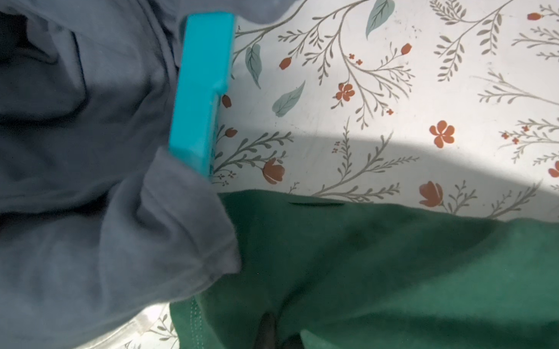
Distance, the teal basket at [201, 83] to pixel [14, 87] in millimetres? Reply in plain English.
The segment joining the teal basket at [201, 83] and pixel [14, 87] has a length of 159 mm.
does the camera sit more than 34 mm from the teal basket at [201, 83]
Yes
What depth would a depth sensor at the camera report for pixel [141, 264] in millimetres? Reply in plain English.
In camera coordinates, pixel [141, 264] has a depth of 67 mm.
Quick one: depth of pixel [285, 88] in millimetres? Reply in plain English.
Pixel [285, 88] lies at roughly 192 mm from the camera.
Please estimate how far pixel [470, 169] lies from pixel [141, 264]. Give it in millimetres. Reply in plain English.
The straight-line distance between pixel [470, 169] and pixel [141, 264] is 193 mm.
